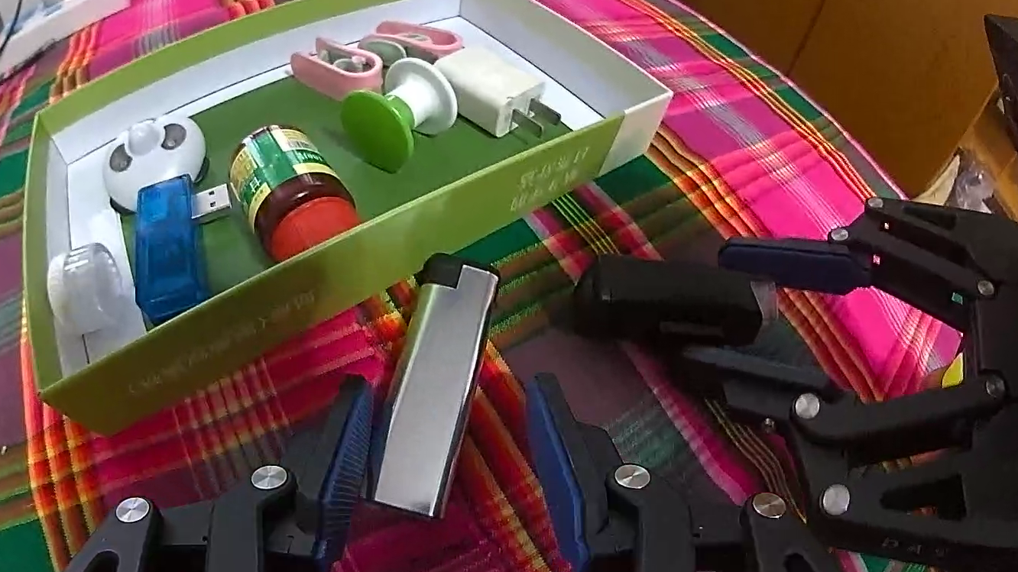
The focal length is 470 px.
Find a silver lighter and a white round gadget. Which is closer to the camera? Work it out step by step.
Silver lighter: pixel (420, 427), depth ~ 11.3 cm
White round gadget: pixel (153, 151), depth ~ 14.9 cm
Comparison: 11.3 < 14.9
Answer: silver lighter
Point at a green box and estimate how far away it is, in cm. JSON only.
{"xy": [468, 182], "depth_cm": 12.8}
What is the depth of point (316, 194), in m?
0.126
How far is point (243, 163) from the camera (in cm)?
13.4
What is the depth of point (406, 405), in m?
0.116
